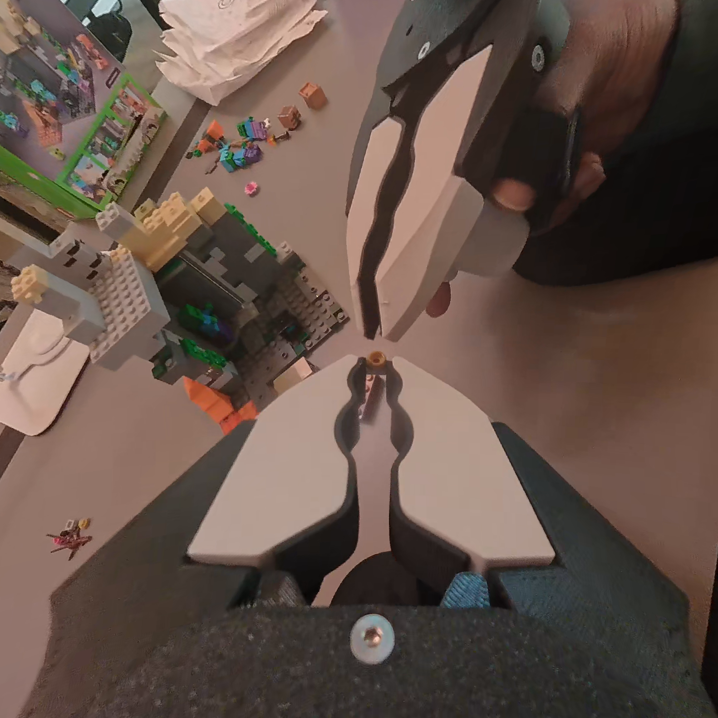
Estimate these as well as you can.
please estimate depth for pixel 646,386 7.0 inches.
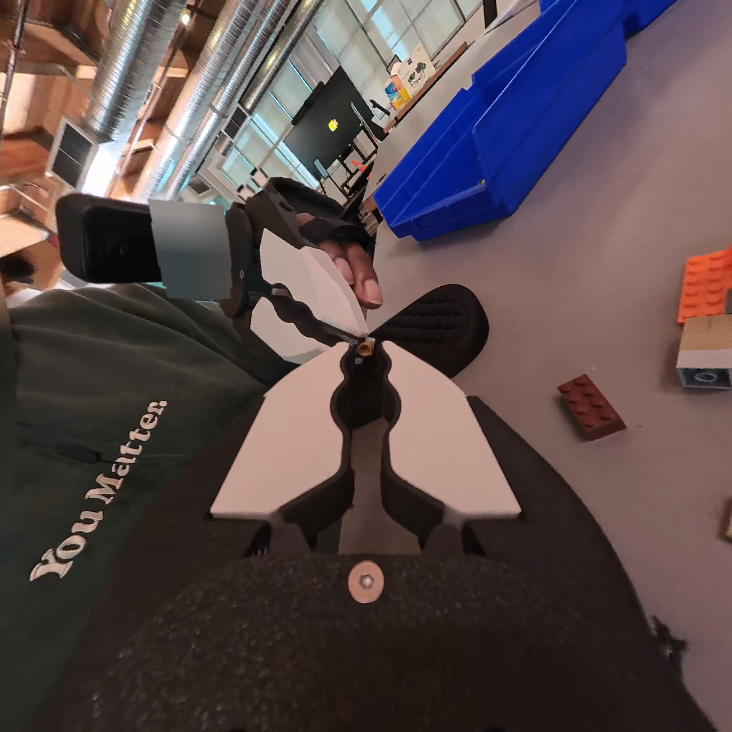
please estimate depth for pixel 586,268 8.9 inches.
